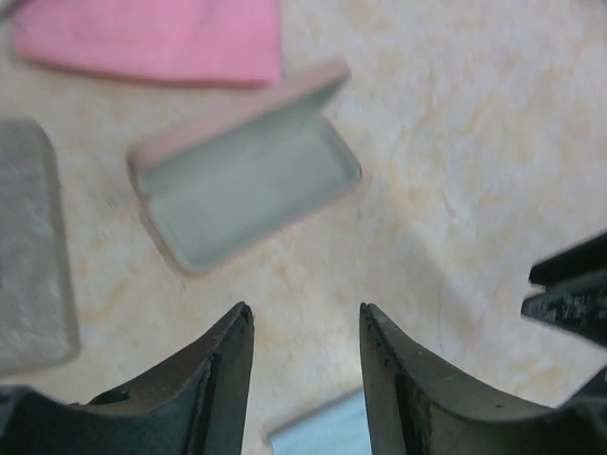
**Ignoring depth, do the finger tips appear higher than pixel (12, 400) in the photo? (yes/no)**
Yes.

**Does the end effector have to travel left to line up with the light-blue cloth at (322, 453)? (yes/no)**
no

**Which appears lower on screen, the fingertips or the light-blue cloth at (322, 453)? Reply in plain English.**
The light-blue cloth at (322, 453) is lower in the camera image.

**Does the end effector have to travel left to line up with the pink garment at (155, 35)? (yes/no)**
yes

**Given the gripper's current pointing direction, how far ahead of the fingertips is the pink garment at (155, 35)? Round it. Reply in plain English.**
The forward distance from the fingertips along the tool axis to the pink garment at (155, 35) is 27 centimetres.

